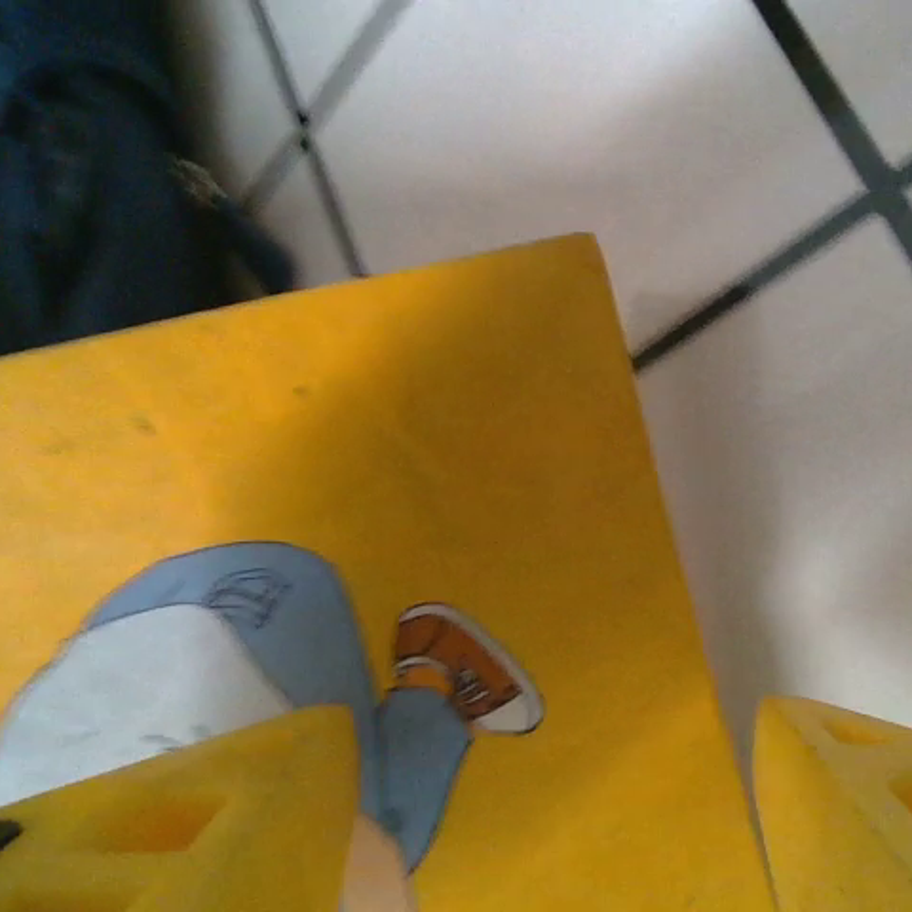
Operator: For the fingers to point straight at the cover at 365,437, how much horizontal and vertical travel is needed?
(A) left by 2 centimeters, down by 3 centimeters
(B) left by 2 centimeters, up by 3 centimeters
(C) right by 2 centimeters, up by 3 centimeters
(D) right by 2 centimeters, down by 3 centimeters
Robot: (B) left by 2 centimeters, up by 3 centimeters
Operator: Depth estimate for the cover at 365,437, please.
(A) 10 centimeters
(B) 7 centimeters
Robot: (A) 10 centimeters
